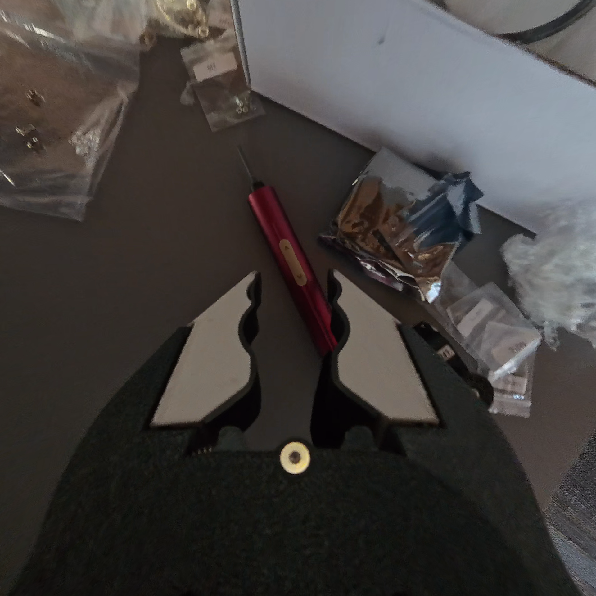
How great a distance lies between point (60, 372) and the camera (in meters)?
0.16

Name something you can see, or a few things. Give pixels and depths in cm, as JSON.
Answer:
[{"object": "white box", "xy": [403, 80], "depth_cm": 12.7}, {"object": "crumpled foil pouch", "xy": [387, 232], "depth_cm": 15.8}, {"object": "small parts bag", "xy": [222, 87], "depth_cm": 17.9}, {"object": "red electric screwdriver", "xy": [290, 258], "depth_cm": 15.9}, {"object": "dark table", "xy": [96, 290], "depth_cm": 16.8}]

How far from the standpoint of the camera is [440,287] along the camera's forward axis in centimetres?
17.4

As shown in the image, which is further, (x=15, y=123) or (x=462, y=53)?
(x=15, y=123)

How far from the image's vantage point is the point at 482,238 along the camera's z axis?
17.9 cm

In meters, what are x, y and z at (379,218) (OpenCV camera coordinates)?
(0.052, -0.050, 0.158)

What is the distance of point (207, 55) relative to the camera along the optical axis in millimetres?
175

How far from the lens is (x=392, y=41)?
0.11 m

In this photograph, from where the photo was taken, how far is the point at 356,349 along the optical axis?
0.08 metres

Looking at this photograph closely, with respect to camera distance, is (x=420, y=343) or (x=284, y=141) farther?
(x=284, y=141)

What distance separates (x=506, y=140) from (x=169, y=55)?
227 mm

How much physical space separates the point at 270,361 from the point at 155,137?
0.580ft

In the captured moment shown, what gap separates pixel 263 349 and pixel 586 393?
0.23 metres

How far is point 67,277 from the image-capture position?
168 mm

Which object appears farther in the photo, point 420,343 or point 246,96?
point 246,96

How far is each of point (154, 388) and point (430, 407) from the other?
7.5 centimetres

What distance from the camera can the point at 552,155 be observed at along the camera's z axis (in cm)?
12.6

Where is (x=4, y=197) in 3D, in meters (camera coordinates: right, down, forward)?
(-0.198, -0.068, 0.169)
